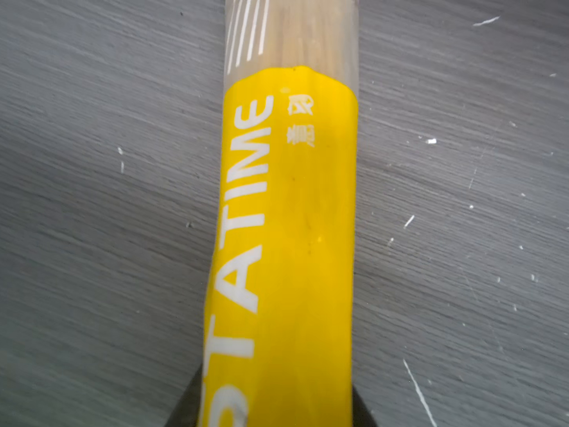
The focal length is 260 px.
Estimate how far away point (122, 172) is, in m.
0.157
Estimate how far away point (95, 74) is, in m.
0.171
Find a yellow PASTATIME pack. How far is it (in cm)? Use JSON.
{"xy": [297, 289], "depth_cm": 7.1}
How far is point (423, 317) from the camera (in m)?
0.146
